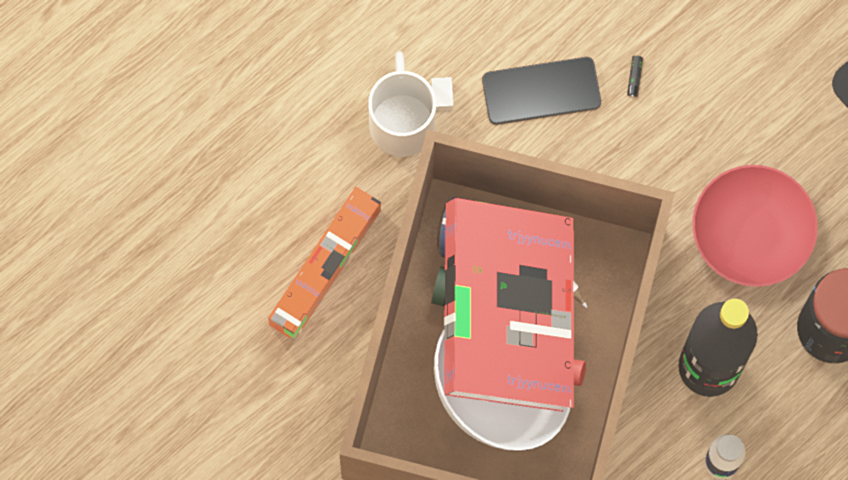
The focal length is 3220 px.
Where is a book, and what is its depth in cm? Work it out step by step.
Pixel: (508, 306)
Opposite edges: (508, 207), (508, 403)
Size in the image = 403 - 207 = 196 px
Physical size ≈ 23.4 cm
Depth = focal length * physical size / size in the image = 3220 * 23.4 / 196 = 384.4 cm
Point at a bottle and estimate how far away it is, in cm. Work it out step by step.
Pixel: (724, 456)
Opposite edges: (709, 448), (740, 464)
Size in the image = sqrt((740 - 709)^2 + (464 - 448)^2) = 35 px
Physical size ≈ 4.1 cm
Depth = focal length * physical size / size in the image = 3220 * 4.1 / 35 = 377.2 cm
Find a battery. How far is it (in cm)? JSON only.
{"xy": [635, 76], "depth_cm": 396.8}
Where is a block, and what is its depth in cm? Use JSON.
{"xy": [443, 93], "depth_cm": 395.5}
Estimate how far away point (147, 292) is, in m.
3.912
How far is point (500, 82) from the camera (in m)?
3.971
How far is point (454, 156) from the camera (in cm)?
382.5
